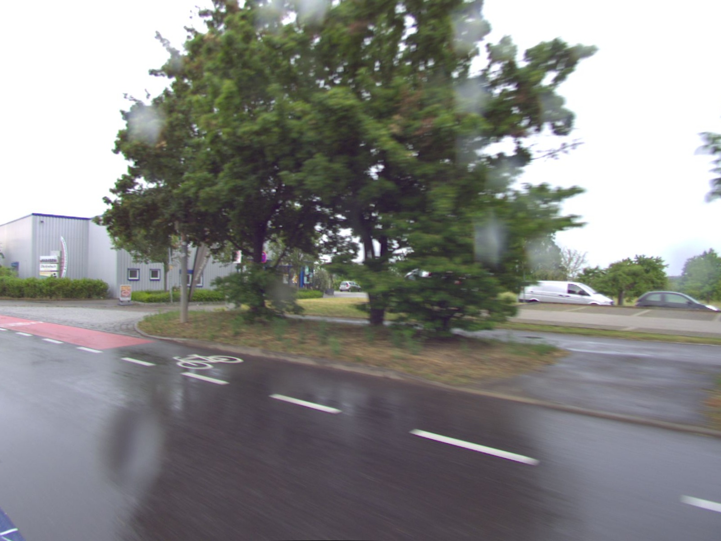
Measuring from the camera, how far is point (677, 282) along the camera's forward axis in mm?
69977

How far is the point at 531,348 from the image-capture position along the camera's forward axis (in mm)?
8251

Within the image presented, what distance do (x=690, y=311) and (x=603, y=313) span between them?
15.4 feet

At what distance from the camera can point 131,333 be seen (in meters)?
10.7

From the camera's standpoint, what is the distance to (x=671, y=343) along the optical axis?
30.9ft

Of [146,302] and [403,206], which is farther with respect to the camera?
[146,302]

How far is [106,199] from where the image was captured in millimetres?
11069

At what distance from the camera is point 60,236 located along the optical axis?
105 ft

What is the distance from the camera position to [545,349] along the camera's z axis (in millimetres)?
7979

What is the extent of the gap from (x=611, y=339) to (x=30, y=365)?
35.8 meters

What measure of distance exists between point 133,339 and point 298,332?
12.5ft

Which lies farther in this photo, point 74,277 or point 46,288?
point 74,277

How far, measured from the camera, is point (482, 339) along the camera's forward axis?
335 inches

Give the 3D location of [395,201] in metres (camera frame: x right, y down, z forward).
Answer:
(0.68, -1.31, 8.82)

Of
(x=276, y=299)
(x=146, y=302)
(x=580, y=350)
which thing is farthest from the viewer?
(x=146, y=302)

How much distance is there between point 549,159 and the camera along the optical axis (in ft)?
31.0

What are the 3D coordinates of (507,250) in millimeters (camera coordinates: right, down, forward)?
(2431, -327, 7668)

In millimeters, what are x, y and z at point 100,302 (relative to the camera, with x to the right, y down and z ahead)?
(-15838, 1888, 26384)

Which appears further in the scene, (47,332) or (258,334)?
(47,332)

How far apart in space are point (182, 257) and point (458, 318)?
7475 mm

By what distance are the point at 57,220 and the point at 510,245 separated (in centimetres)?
3496

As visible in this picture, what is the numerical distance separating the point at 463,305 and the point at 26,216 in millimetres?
35527

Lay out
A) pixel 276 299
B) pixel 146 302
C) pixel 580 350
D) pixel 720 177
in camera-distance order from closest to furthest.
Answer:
1. pixel 720 177
2. pixel 580 350
3. pixel 276 299
4. pixel 146 302
